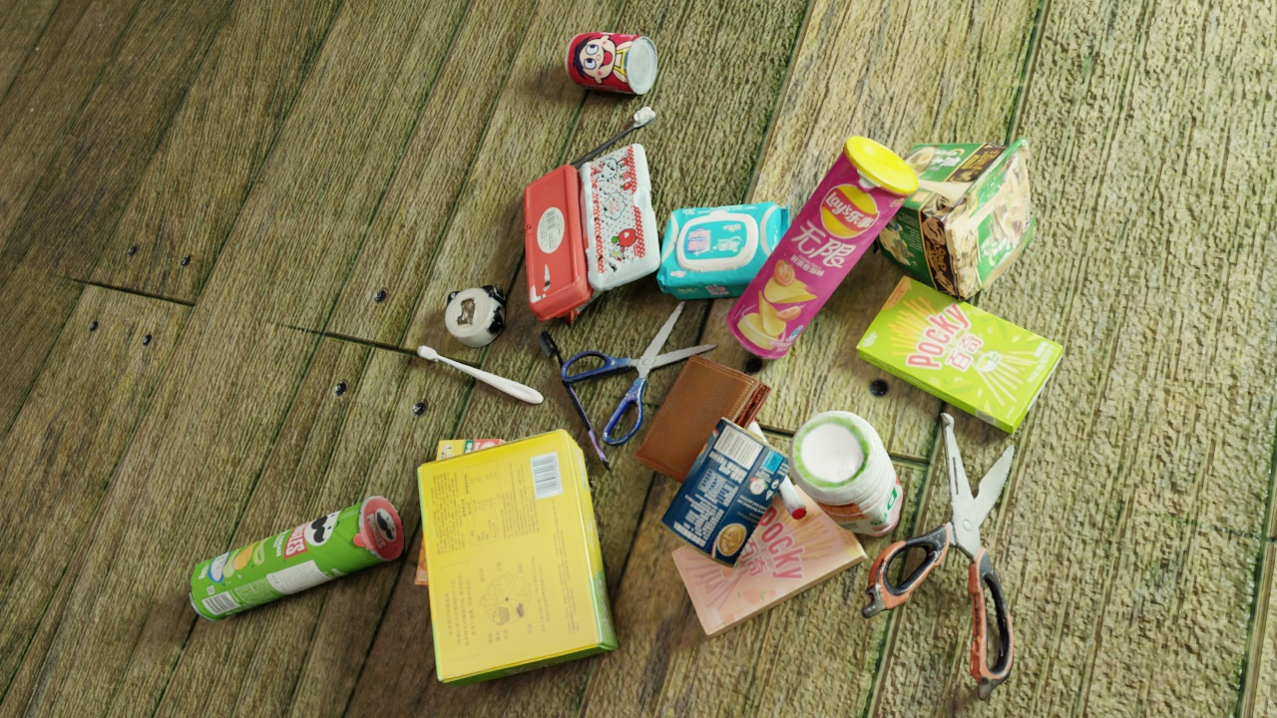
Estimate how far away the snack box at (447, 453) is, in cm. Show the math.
Edge pixels: (494, 438), (415, 585)
Physical size across the line of sight ≈ 17.5 cm
Size in pixels = √((494 − 415)² + (585 − 438)²) = 167 px
Focal length ≈ 920 px
Depth = focal length × physical size / size in pixels = 920 × 17.5 / 167 = 96.4 cm
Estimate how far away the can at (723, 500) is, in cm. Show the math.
Edge pixels: (772, 446), (705, 553)
Physical size across the line of sight ≈ 11.0 cm
Size in pixels = √((772 − 705)² + (553 − 446)²) = 126 px
Depth = focal length × physical size / size in pixels = 920 × 11.0 / 126 = 80.3 cm
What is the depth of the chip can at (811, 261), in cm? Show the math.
Edge pixels: (890, 149), (751, 353)
Physical size across the line of sight ≈ 22.3 cm
Size in pixels = √((890 − 751)² + (353 − 149)²) = 247 px
Depth = focal length × physical size / size in pixels = 920 × 22.3 / 247 = 83.1 cm
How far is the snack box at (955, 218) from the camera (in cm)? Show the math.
Edge pixels: (960, 143), (960, 298)
Physical size across the line of sight ≈ 14.1 cm
Size in pixels = 298 − 143 = 155 px
Depth = focal length × physical size / size in pixels = 920 × 14.1 / 155 = 83.7 cm
